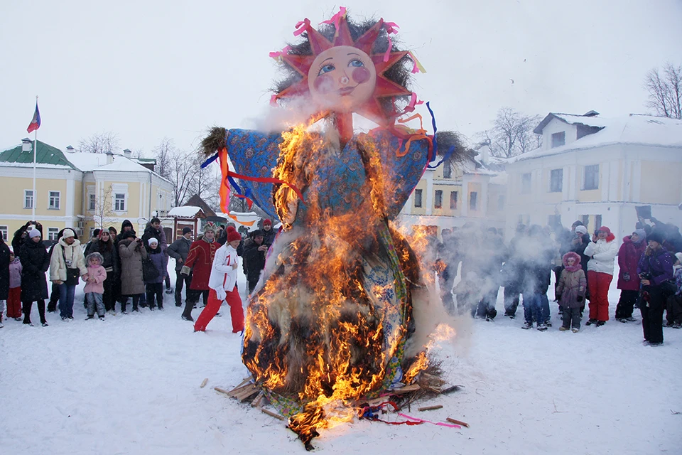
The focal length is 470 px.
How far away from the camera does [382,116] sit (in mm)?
4332

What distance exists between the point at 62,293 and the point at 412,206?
606cm

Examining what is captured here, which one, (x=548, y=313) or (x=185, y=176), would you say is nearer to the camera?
(x=548, y=313)

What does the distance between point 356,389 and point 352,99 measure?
8.08ft

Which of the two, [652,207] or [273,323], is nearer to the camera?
[273,323]

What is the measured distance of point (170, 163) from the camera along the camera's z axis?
1636 inches

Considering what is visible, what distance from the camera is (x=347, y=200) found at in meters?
3.90

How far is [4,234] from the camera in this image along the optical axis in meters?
28.2

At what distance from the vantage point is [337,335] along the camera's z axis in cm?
383

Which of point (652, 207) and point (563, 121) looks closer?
point (563, 121)

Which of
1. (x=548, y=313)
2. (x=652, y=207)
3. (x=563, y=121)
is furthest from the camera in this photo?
(x=652, y=207)

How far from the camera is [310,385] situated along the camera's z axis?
154 inches

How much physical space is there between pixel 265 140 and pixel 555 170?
3.24 meters

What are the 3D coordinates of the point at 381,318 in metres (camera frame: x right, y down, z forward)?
(0.33, 0.76, 3.93)

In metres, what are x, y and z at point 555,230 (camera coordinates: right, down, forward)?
(3.47, 0.05, 7.66)

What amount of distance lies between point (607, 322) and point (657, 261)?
165 cm

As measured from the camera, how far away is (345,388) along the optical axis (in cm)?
390

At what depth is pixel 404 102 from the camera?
176 inches

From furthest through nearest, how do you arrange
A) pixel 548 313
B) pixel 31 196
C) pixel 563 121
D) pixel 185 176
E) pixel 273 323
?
1. pixel 185 176
2. pixel 31 196
3. pixel 548 313
4. pixel 563 121
5. pixel 273 323

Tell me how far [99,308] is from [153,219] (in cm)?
195

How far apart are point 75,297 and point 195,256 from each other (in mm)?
2774

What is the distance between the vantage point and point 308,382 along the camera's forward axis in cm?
392

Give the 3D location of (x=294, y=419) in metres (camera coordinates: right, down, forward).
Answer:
(-0.37, 1.54, 3.78)
